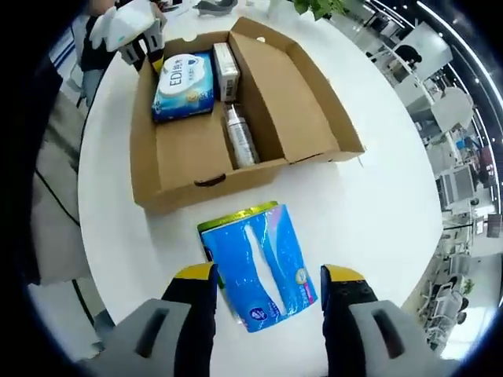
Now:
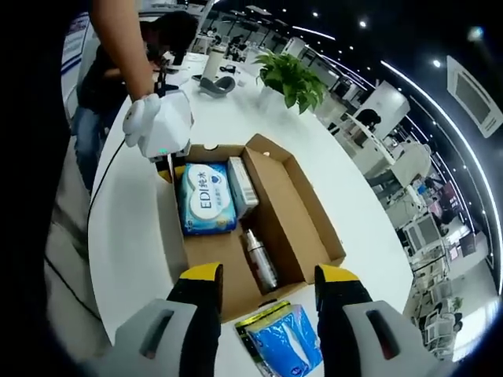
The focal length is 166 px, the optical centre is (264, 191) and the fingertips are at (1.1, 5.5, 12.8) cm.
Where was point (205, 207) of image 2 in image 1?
[174, 84]
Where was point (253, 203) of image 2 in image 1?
[230, 74]
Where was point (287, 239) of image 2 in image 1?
[268, 111]
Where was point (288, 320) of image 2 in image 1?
[257, 221]
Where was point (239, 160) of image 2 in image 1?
[224, 45]
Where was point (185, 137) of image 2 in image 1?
[143, 23]
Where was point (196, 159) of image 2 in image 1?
[176, 53]
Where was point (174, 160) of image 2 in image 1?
[150, 56]
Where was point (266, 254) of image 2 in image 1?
[247, 131]
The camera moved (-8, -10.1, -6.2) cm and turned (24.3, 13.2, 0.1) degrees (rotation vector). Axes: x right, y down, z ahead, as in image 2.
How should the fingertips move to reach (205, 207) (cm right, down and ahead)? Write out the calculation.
Match in image 1: (174, 84)
Lens distortion: too large to triangulate
Depth by eye ≈ 25.4 cm
Right of the camera ≈ -9.5 cm
Down from the camera ≈ 2.6 cm
From the fingertips = (right, down, depth) − fingertips = (-9.5, 2.6, 25.4) − (1.1, 5.5, 12.8) = (-10.6, -2.9, 12.6) cm
Between the fingers? no
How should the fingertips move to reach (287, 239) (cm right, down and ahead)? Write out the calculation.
Match in image 1: (268, 111)
Lens distortion: too large to triangulate
Depth by eye ≈ 25.3 cm
Right of the camera ≈ 3.6 cm
Down from the camera ≈ 7.5 cm
From the fingertips = (right, down, depth) − fingertips = (3.6, 7.5, 25.3) − (1.1, 5.5, 12.8) = (2.5, 2.0, 12.5) cm
Between the fingers? no
